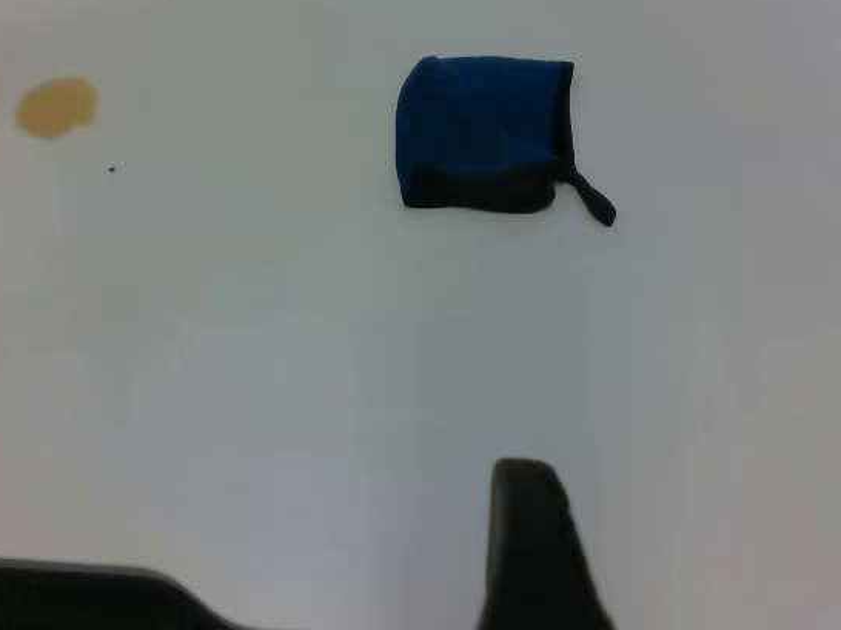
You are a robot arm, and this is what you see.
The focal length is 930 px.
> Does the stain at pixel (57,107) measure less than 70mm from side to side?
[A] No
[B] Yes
[B]
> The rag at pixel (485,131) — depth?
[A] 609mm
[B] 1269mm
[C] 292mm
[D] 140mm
[A]
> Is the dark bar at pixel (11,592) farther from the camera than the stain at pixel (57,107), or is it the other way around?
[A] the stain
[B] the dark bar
[A]
